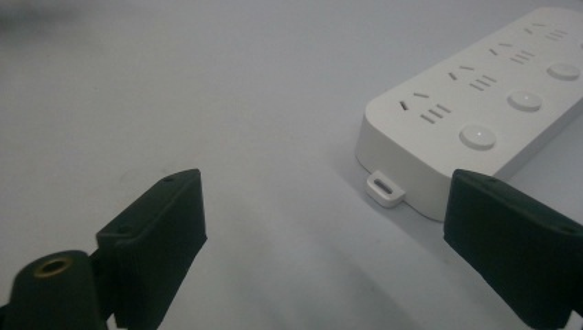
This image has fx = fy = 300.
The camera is 5 inches above the tabletop.
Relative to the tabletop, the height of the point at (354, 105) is 0 inches.
